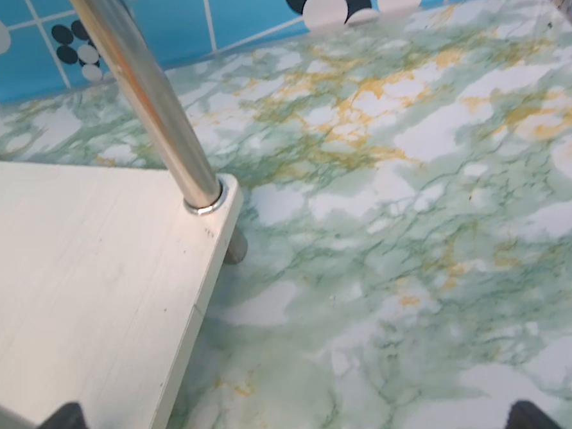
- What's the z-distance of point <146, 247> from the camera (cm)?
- Maybe 28.2 centimetres.
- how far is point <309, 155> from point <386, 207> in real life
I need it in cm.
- That's roughly 8.6 centimetres.
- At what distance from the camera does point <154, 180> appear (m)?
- Approximately 0.314 metres.
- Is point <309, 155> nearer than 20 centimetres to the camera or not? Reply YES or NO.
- NO.
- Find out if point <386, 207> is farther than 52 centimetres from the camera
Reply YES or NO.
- NO.
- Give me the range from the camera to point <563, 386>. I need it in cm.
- Somewhere near 24.7 centimetres.
